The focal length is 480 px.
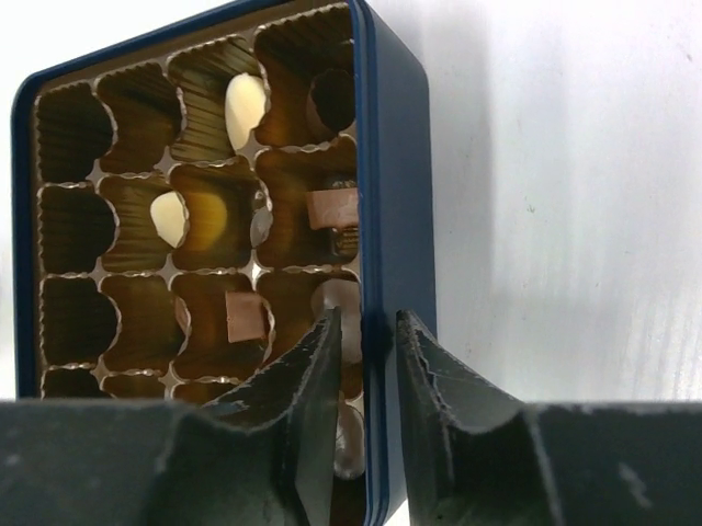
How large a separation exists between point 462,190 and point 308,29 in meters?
0.080

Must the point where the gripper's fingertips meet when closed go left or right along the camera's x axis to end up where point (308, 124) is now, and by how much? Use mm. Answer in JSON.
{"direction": "left", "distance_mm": 21}

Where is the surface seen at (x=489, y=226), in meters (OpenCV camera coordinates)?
(0.053, -0.014, 0.178)

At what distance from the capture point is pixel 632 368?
0.156 meters

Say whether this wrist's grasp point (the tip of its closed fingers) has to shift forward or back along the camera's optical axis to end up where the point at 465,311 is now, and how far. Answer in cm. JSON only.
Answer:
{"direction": "forward", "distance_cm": 3.3}

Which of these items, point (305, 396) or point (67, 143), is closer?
point (305, 396)

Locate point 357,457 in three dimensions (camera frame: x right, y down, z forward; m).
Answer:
(0.002, 0.065, 0.157)

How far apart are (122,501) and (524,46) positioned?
0.188 m

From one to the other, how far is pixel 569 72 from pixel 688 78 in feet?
0.120

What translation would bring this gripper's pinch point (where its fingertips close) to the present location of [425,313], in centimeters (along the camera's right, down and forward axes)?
(2.2, 0.2, 2.5)

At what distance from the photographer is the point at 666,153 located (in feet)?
0.495

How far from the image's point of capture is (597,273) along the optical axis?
0.161 metres

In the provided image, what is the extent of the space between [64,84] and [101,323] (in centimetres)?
11.3

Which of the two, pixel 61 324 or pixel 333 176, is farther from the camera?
pixel 61 324

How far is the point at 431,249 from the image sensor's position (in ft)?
0.599

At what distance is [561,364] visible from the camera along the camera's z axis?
0.545 ft

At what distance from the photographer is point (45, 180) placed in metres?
0.228

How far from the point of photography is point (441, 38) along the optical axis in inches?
7.38

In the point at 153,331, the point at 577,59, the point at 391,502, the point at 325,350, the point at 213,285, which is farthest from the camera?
the point at 153,331

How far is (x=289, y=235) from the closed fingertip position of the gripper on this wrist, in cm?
4.8

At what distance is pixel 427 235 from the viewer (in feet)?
0.589

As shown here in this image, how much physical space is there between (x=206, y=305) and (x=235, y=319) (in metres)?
0.015

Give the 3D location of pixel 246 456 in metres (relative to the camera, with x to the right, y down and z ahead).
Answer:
(-0.010, 0.019, 0.046)

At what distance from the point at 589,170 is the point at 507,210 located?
0.102ft

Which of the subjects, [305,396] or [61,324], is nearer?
[305,396]

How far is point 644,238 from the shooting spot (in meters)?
0.154

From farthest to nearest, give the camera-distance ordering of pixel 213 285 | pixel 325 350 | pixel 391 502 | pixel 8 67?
pixel 8 67
pixel 213 285
pixel 391 502
pixel 325 350
